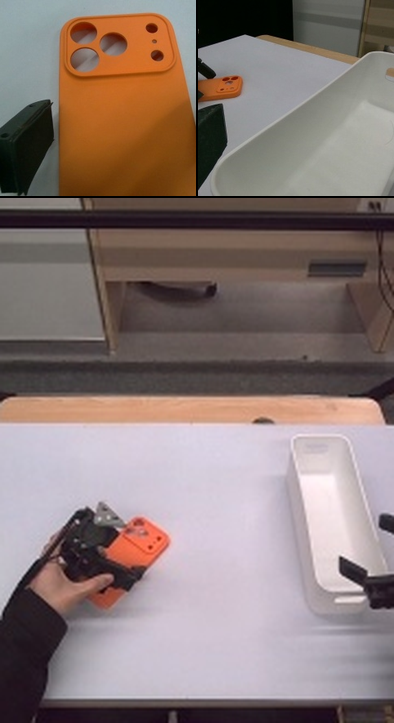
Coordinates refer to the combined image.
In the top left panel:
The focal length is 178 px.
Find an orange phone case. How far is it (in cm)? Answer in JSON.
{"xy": [126, 110], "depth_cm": 9.1}
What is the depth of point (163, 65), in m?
0.096
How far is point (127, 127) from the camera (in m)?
0.089
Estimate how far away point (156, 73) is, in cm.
9.6
